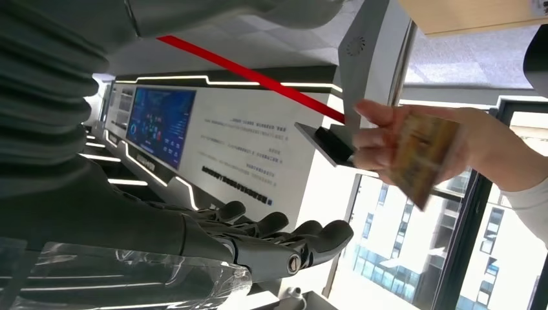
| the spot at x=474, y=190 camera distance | 290 centimeters. |
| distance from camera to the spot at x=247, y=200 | 408 centimeters. |
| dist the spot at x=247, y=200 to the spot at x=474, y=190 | 277 centimeters. |
